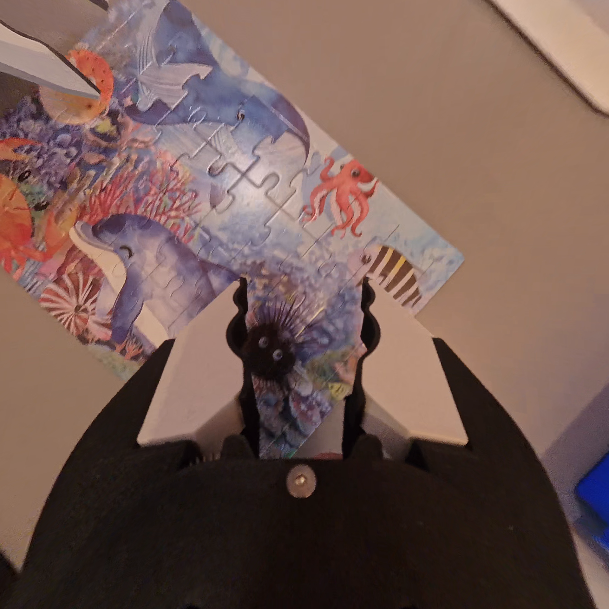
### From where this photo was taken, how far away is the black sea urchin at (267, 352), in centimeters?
About 17.1 centimeters.

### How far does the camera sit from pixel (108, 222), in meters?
About 0.175 meters.

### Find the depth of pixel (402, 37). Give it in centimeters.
About 18.2 centimeters.

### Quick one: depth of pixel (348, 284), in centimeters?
About 17.4 centimeters.

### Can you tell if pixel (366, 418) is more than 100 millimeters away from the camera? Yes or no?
No.

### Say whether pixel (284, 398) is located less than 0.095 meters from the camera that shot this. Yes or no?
No.

